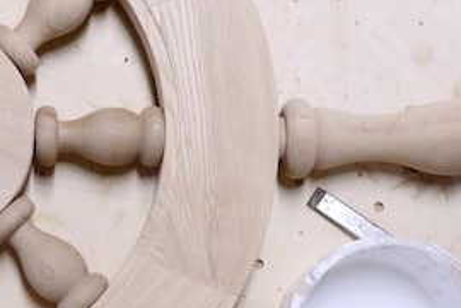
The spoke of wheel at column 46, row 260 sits 102.1 cm from the camera.
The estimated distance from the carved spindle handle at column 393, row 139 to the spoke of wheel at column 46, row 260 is 25.3 cm.
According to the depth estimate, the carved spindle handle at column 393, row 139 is 104.5 cm from the camera.
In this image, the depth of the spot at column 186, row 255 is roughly 102.3 cm.
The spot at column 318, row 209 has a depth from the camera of 108.3 cm.
